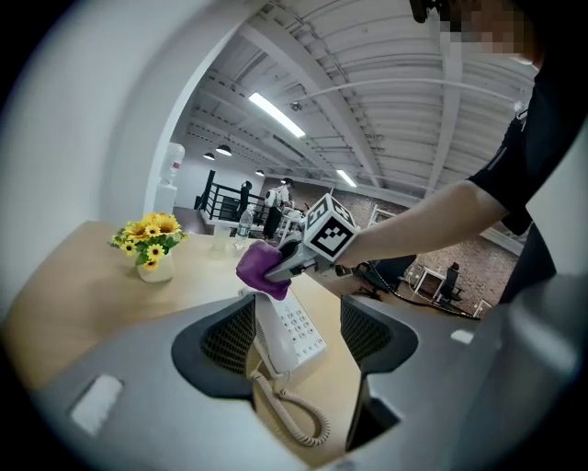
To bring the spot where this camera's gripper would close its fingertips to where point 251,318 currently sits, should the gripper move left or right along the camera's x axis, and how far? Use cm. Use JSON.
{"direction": "left", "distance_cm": 3.7}

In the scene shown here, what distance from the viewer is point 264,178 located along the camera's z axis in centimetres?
568.2

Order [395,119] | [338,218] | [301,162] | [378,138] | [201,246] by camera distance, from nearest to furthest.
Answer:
[338,218] < [201,246] < [395,119] < [378,138] < [301,162]

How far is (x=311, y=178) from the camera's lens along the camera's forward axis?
18.755ft

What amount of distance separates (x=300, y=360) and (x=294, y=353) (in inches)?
1.56

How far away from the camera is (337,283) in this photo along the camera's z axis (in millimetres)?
2625

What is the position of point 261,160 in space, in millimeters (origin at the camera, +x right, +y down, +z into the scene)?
(-1395, -2942, 5272)

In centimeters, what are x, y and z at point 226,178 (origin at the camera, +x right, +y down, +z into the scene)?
(-281.6, -216.9, 514.9)

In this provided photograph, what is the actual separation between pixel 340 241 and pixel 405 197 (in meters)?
5.116

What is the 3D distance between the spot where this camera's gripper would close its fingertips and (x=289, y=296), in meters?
0.293

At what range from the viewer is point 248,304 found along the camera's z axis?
0.079 metres

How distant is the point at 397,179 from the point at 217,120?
553.7 centimetres

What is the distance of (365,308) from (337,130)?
11.530ft

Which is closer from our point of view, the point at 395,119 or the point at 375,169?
the point at 395,119

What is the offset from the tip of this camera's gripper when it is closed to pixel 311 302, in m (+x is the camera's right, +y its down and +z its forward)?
(0.054, 0.206, 0.367)

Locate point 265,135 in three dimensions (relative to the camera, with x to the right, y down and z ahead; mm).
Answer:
(-928, -2962, 3726)

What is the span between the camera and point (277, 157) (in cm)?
484.0

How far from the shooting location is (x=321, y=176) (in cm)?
548.6

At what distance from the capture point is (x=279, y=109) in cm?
176.8

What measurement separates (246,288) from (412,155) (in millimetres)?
3631

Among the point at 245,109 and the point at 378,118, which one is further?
the point at 245,109

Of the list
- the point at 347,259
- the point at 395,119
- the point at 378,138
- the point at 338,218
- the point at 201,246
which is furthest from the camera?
the point at 378,138

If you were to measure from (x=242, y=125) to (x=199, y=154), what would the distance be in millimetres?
2290

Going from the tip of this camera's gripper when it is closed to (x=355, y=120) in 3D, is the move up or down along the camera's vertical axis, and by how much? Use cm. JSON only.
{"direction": "up", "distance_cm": 208.5}

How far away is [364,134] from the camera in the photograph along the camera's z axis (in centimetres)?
236.3

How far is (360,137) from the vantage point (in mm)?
2333

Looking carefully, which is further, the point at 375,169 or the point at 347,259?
the point at 375,169
